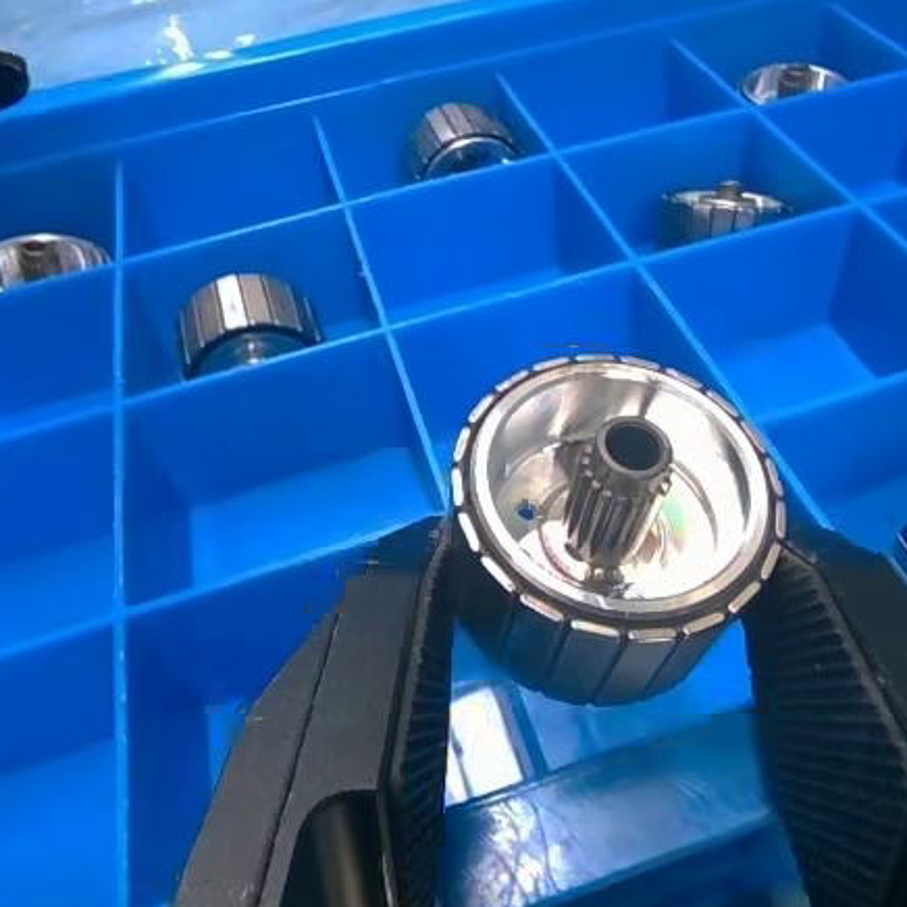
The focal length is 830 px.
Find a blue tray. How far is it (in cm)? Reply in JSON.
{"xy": [15, 675], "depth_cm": 12.6}
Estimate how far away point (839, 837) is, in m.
0.07
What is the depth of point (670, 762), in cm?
9.2
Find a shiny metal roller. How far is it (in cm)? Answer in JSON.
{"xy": [620, 500], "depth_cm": 8.1}
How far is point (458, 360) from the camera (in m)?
0.18
